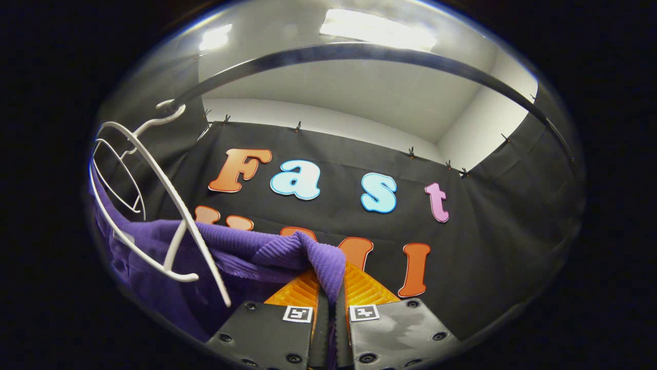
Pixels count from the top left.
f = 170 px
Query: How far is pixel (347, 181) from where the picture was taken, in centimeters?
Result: 78.7 centimeters from the camera.
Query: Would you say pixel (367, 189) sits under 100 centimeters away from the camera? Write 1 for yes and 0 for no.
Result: 1
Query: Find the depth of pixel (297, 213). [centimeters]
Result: Depth: 65.9 centimeters.
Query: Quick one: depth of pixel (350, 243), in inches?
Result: Looks like 24.0 inches.
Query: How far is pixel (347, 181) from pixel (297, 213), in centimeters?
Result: That's roughly 29.6 centimeters.
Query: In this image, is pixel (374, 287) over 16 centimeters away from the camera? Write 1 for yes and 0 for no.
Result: 0
